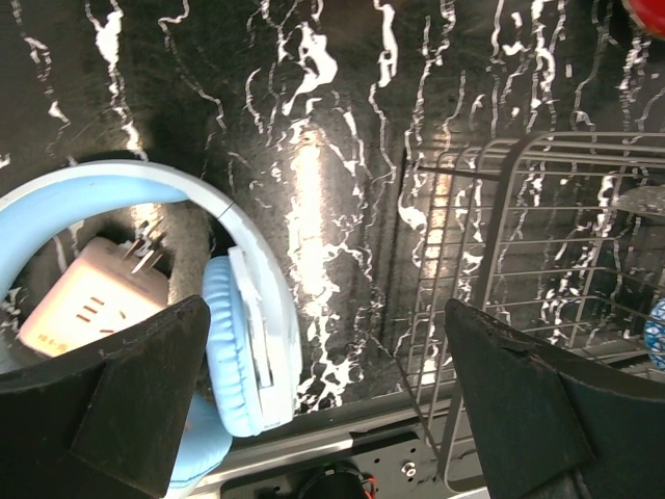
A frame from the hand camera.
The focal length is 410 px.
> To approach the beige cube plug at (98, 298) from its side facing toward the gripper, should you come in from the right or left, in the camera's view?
Right.
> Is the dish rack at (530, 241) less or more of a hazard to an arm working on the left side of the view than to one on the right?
Less.
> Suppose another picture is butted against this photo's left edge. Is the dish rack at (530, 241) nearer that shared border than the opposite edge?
No.
